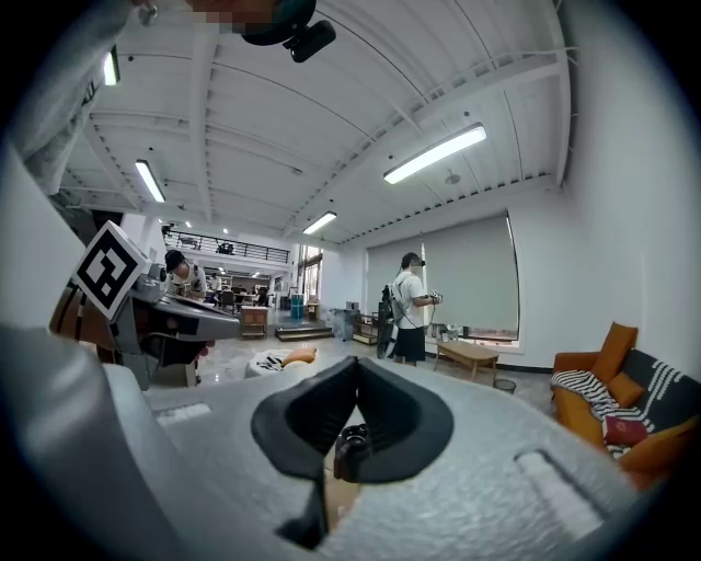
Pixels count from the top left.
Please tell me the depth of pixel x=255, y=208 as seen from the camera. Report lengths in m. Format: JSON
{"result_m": 3.09}

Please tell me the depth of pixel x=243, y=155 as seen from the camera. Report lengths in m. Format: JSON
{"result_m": 1.66}

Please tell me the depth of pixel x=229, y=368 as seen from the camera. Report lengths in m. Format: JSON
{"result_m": 1.85}

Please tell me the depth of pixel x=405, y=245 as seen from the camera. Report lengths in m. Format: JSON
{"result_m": 3.86}

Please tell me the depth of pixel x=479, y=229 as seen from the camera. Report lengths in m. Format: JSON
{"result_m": 2.58}

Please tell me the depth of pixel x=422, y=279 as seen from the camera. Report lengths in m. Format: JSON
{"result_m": 3.42}

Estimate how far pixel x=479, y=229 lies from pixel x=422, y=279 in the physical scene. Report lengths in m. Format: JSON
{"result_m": 1.53}

